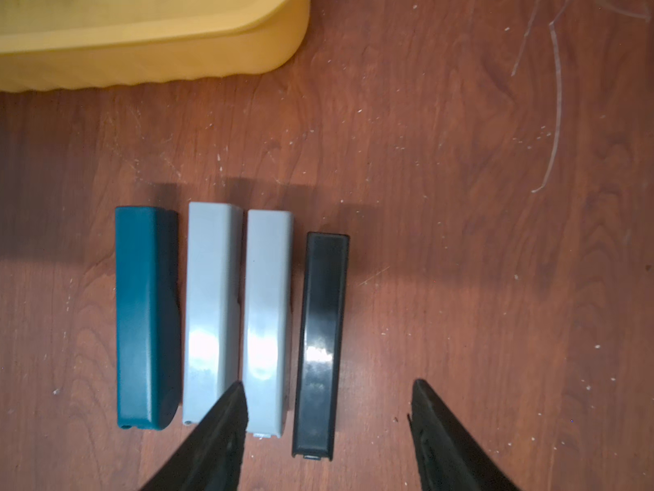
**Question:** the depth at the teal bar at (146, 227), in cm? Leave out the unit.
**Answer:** 17.7

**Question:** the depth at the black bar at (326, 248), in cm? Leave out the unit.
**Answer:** 16.4

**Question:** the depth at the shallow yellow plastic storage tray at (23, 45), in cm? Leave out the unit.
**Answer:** 13.6

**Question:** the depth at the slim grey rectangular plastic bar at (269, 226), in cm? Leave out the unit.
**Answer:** 16.6

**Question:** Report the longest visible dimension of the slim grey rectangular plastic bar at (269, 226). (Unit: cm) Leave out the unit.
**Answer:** 13.2

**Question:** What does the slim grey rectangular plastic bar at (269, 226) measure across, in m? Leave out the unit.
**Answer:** 0.026

